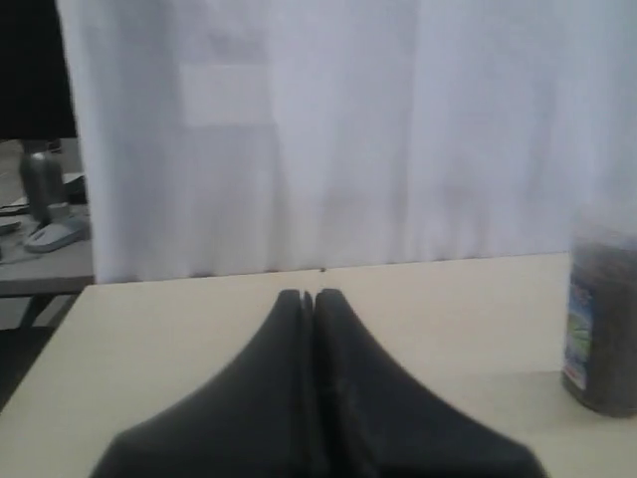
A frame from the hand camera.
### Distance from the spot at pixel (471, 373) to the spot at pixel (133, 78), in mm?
465 mm

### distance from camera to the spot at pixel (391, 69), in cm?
57.8 cm

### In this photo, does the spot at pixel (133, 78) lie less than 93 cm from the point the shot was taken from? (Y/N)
Y

